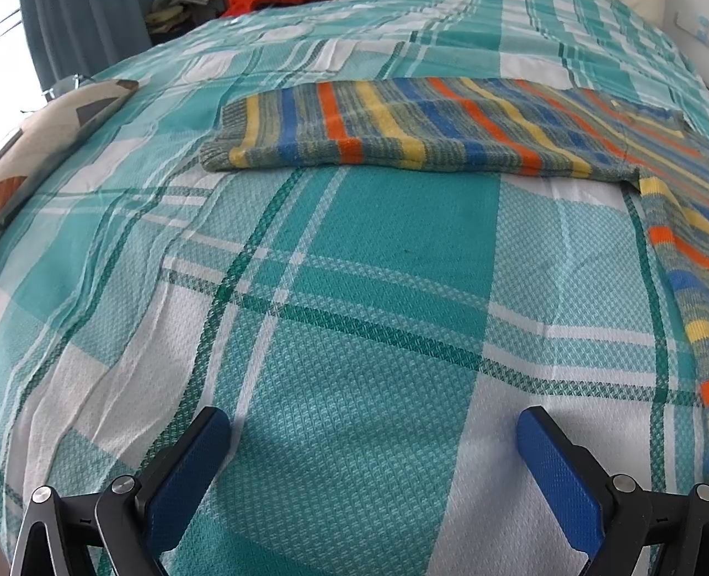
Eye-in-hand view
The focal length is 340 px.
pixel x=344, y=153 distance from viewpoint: 15.3 cm
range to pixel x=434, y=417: 8.6 cm
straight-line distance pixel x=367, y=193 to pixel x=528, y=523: 13.3 cm
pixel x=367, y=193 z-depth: 14.2 cm
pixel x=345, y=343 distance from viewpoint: 10.2 cm
